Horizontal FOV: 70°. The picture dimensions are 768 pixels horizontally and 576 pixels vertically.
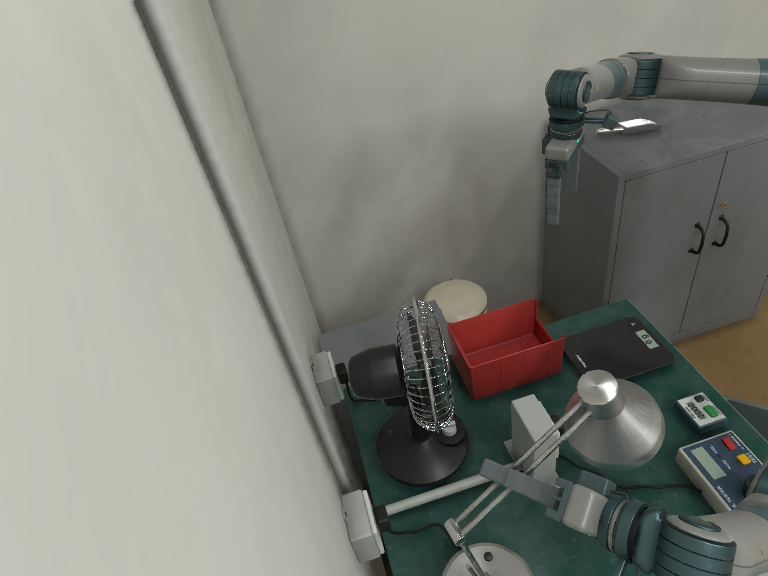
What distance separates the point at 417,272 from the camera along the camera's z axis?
7.463ft

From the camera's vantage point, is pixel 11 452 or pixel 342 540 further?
pixel 342 540

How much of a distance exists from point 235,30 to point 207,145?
1180 mm

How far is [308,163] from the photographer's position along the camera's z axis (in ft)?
6.099

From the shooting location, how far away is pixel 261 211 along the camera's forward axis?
1158 mm

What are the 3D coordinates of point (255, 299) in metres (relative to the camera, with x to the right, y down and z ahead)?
(-0.160, 0.014, 0.677)

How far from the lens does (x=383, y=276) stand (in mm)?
2241

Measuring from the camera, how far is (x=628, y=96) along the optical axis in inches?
49.82

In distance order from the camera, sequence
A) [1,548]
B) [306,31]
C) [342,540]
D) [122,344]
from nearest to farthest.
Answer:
[1,548] < [122,344] < [342,540] < [306,31]

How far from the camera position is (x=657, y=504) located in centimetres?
104.8

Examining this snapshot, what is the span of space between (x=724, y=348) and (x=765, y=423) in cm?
61.3

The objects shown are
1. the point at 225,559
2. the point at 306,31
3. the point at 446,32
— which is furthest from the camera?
the point at 446,32

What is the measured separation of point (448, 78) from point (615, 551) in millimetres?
1552

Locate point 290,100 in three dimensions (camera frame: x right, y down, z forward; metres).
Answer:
(-0.295, -0.592, 1.716)

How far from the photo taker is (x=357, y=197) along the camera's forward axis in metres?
1.987

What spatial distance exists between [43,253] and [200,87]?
2.120 feet

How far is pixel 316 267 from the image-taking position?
2.128 meters

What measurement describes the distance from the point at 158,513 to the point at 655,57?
136.9 centimetres

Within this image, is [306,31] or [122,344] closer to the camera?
[122,344]

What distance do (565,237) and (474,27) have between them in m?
0.855

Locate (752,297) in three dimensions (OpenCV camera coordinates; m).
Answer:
(1.493, 0.038, 2.204)

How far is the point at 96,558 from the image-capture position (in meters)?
0.168

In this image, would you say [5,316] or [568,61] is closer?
[5,316]
